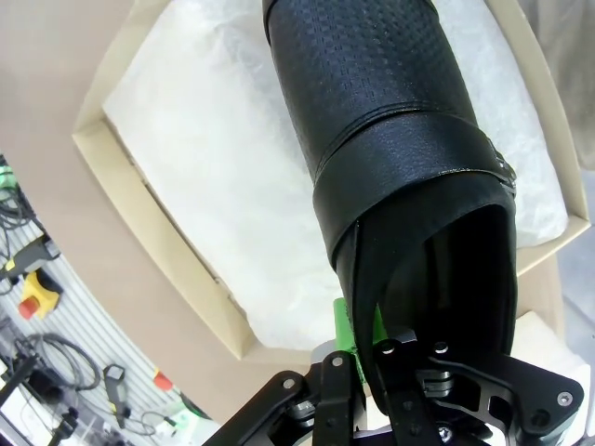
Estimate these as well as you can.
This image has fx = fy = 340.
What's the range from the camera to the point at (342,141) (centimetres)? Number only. 10.5
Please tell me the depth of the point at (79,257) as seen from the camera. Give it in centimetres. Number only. 41.6
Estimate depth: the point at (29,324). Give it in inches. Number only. 26.6
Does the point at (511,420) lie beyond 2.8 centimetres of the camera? yep
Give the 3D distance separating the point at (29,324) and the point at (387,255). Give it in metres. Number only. 0.985
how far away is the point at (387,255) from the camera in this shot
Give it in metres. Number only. 0.094
